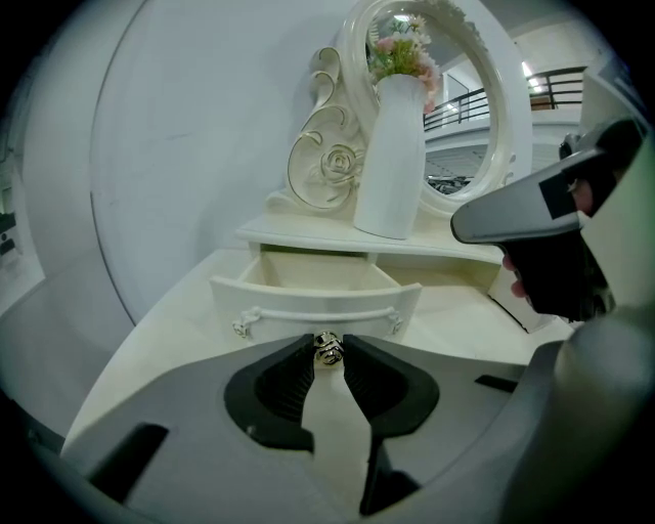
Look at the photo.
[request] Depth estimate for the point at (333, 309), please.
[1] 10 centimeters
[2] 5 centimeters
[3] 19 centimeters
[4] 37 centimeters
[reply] [1] 10 centimeters
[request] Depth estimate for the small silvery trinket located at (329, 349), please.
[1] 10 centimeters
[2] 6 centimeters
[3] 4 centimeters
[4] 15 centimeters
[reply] [1] 10 centimeters
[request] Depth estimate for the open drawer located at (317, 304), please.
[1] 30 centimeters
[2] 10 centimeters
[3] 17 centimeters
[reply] [2] 10 centimeters
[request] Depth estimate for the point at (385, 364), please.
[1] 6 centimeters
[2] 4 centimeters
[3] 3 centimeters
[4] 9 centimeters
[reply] [1] 6 centimeters
